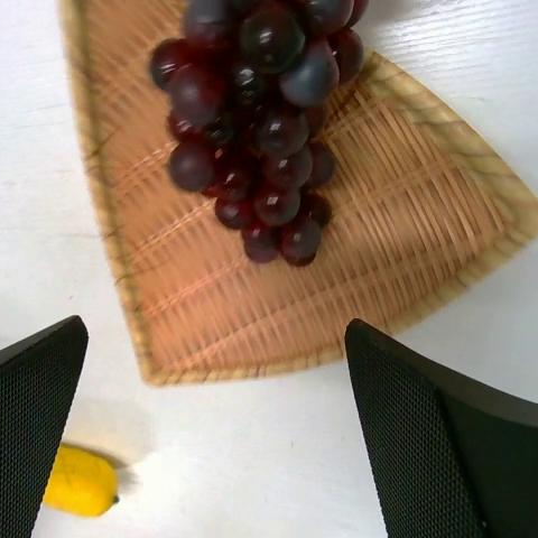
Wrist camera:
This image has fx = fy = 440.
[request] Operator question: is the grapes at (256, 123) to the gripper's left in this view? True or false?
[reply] False
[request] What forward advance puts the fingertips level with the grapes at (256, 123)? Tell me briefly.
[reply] 6.1 cm along the approach axis.
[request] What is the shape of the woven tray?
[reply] Like a fan or rounded triangle
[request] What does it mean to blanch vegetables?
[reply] Boil briefly, then cool in ice water
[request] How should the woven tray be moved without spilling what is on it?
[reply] Hold it firmly by the rim and keep it level while moving it slowly.
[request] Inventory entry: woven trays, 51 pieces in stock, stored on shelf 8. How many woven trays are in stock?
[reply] There are 51 woven trays in stock.
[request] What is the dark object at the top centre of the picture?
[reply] It is a bunch of dark purple grapes.
